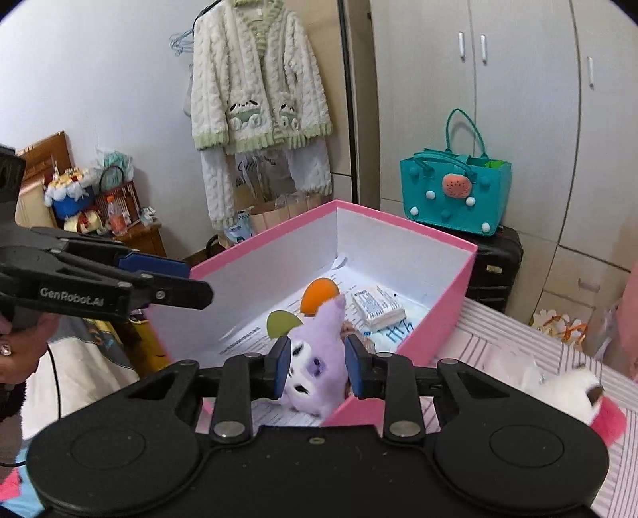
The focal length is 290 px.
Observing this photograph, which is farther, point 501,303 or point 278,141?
point 278,141

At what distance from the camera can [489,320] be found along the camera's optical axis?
34.4 cm

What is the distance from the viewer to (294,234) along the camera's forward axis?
0.370 m

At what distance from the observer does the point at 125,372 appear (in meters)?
0.813

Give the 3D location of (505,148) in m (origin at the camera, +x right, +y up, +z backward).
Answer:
(0.593, 0.407, -0.735)

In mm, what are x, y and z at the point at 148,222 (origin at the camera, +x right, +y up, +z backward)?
(-716, 234, -1114)

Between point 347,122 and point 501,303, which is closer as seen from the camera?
point 501,303

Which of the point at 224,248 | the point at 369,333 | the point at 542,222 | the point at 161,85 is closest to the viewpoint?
the point at 369,333

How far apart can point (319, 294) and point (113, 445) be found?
322mm

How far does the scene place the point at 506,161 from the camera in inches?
29.45

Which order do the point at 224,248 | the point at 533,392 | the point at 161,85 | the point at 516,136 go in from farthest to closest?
the point at 224,248
the point at 161,85
the point at 516,136
the point at 533,392

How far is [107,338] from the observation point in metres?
0.863

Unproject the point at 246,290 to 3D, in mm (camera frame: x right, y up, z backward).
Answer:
(-82, -15, -344)

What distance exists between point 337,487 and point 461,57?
41.28 inches

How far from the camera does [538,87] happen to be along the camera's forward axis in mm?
554

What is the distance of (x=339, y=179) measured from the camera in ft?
4.394

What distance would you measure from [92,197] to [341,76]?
121.3 centimetres

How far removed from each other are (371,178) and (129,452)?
135.5 cm

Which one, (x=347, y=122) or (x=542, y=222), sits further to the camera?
(x=347, y=122)

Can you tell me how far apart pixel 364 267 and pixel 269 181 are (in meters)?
1.348

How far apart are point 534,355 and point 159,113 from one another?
5.550 ft

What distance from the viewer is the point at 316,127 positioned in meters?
1.084

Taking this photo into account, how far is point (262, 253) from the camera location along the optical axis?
34.2 centimetres
